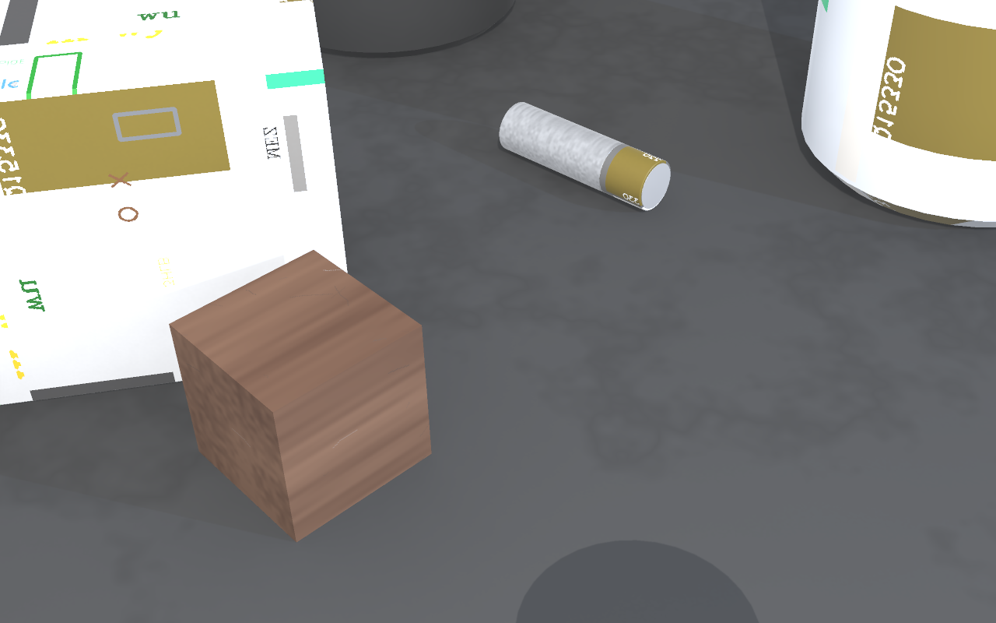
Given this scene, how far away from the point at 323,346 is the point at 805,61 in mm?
226

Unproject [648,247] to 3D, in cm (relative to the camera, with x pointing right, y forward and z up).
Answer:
(3.9, 33.1, 1.7)

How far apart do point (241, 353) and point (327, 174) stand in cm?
4.4

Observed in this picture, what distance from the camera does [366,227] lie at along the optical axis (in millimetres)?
341

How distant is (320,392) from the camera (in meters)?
0.24

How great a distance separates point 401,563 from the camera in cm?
25.1

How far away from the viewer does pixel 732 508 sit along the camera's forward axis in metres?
0.26

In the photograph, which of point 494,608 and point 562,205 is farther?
point 562,205

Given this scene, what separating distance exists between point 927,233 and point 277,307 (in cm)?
17.6

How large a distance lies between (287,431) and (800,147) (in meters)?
0.19

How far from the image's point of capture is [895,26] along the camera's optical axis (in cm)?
30.9

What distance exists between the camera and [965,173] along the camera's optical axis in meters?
0.32

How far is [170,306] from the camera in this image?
0.918ft

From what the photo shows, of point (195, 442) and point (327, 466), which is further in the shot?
point (195, 442)

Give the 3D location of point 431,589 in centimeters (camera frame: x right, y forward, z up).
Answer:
(-1.3, 24.6, -5.4)

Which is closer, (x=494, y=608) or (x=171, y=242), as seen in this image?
(x=494, y=608)

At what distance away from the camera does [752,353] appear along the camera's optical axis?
298 mm

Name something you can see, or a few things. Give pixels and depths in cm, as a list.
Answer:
- battery (585,156): 34.5 cm
